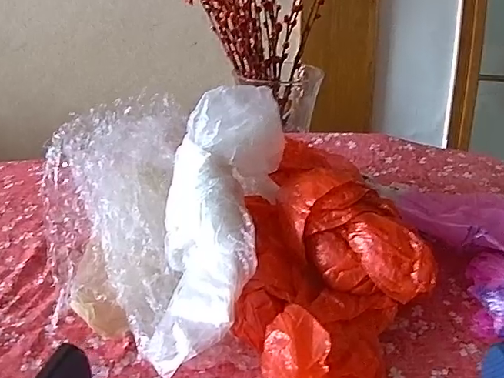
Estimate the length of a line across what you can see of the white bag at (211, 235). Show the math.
True size ≈ 15.8 cm
Opposite edges: (185, 360), (243, 85)
Size in pixels = sqrt((243 - 185)^2 + (360 - 85)^2) = 281 px
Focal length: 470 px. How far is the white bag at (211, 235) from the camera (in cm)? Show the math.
Distance = focal length * true size / size in pixels = 470 * 15.8 / 281 = 26.4 cm
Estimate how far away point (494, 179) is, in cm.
45.1
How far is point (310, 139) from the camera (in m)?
0.493
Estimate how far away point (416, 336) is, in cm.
27.7
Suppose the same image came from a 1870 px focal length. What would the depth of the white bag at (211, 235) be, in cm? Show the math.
Distance = focal length * true size / size in pixels = 1870 * 15.8 / 281 = 105.1 cm
